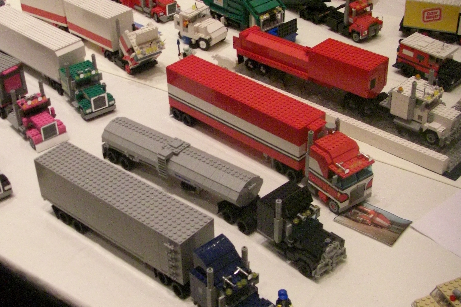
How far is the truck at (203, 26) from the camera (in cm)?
150.0
